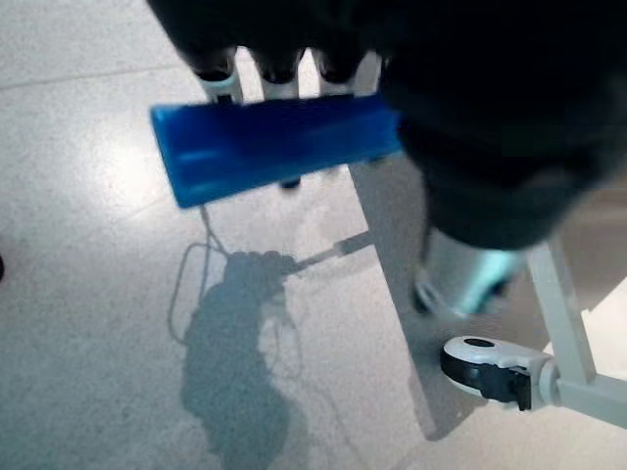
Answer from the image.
Query: What distance separates the spot at (410, 231) from the camera, in meters? Leave out the unit.
Result: 0.54
Query: The spot at (445, 445) — depth, in meters? Leave out the unit.
Result: 0.53
Query: Next, the distance between the spot at (341, 442) and the spot at (84, 50). In meters, please. Leave out the unit.
Result: 0.61
Query: In terms of depth, which comes first from the camera: the spot at (84, 50) or the spot at (424, 351)?
Result: spot at (84, 50)
Query: Between the spot at (445, 445) and the spot at (424, 351), how far is it, in meters? Leave out the unit.
Result: 0.17
Query: Give the 3D distance separating the spot at (238, 388) and the spot at (179, 270). In meters, please. Leave out the unit.
Result: 0.17
